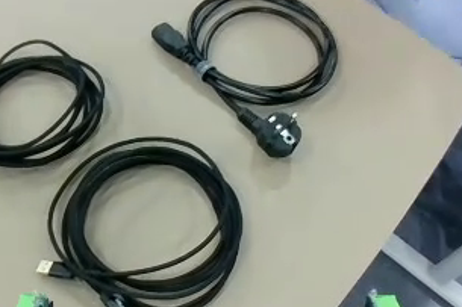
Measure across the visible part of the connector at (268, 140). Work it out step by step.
Physical span ≈ 3.7 cm
Endpoints: (267, 155), (270, 115)
Apparent span = √((270 - 267)² + (155 - 115)²) = 40 px
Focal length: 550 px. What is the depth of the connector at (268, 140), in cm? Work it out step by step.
Distance from the camera = focal length · physical span / apparent span = 550 · 3.7 / 40 = 50.9 cm
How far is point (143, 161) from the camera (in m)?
0.489
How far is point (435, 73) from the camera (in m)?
0.550
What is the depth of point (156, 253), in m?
0.460
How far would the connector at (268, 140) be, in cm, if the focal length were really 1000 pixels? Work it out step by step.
Distance from the camera = focal length · physical span / apparent span = 1000 · 3.7 / 40 = 92.5 cm
